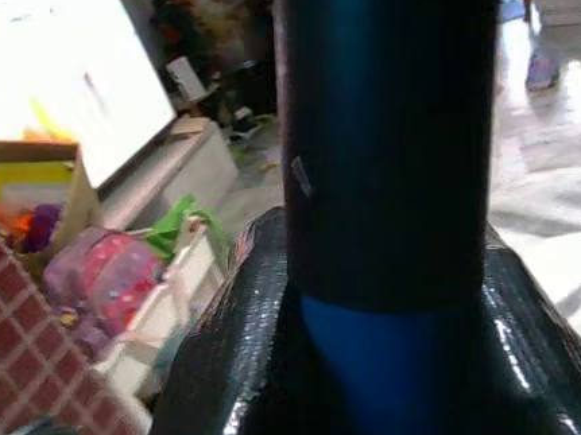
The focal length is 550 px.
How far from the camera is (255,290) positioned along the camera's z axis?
6.4 cm

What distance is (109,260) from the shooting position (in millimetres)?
1016

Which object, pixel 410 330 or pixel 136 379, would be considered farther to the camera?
pixel 136 379

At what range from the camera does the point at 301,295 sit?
6.3 centimetres

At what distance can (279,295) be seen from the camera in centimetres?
6.3

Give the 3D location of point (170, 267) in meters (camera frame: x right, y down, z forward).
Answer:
(-0.237, 0.099, 1.108)

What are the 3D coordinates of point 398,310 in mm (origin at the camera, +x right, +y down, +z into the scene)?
(11, 10, 57)

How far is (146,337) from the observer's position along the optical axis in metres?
1.011

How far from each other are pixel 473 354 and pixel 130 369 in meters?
0.983

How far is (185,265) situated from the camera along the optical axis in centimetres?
114.5

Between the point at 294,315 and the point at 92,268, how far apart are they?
995 millimetres

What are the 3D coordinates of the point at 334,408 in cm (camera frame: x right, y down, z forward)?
(0.5, 2.2, 6.3)

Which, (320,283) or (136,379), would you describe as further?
(136,379)

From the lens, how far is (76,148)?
118.2 cm

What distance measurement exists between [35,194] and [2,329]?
513mm

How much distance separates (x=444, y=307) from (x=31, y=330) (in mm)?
794

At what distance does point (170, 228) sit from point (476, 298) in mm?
1117

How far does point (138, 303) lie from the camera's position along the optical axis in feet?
3.345

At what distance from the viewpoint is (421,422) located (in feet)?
0.205

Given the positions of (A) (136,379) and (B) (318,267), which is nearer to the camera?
(B) (318,267)
